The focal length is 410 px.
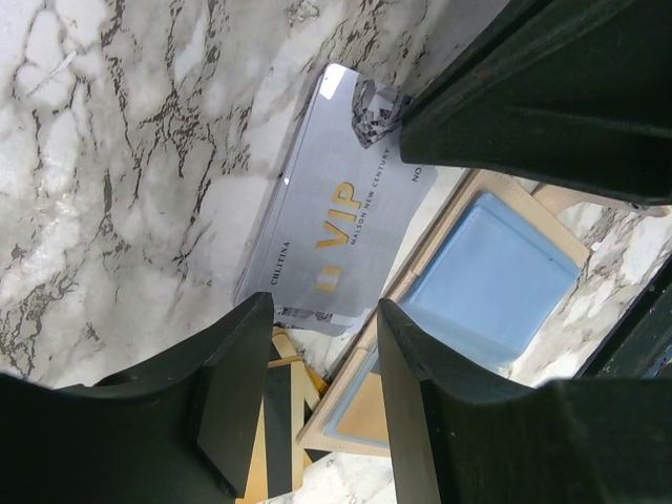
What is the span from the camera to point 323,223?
15.4 centimetres

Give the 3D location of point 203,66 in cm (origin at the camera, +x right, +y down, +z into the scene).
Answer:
(-4.1, -5.8, 12.5)

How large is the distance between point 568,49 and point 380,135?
65 mm

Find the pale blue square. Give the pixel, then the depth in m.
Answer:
(488, 273), 0.194 m

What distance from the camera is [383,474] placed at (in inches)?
9.78

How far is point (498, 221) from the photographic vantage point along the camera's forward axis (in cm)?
18.2

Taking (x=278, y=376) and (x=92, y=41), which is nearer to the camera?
(x=92, y=41)

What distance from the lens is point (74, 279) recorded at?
0.447ft

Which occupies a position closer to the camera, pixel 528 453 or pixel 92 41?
pixel 528 453

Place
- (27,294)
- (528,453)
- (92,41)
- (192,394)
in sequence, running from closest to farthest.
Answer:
(528,453) → (192,394) → (92,41) → (27,294)

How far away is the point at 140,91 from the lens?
12.1cm

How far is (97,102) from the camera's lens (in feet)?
0.388

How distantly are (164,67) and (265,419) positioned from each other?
146mm

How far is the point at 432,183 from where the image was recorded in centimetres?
17.0

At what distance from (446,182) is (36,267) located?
0.155 metres

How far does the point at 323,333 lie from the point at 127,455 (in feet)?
0.426

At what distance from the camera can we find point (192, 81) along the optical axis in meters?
0.125

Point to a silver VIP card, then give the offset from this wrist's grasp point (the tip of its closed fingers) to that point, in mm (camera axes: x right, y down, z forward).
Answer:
(336, 205), offset (6, -38, 4)

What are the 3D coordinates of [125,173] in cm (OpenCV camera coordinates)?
(-6.7, -2.6, 12.9)
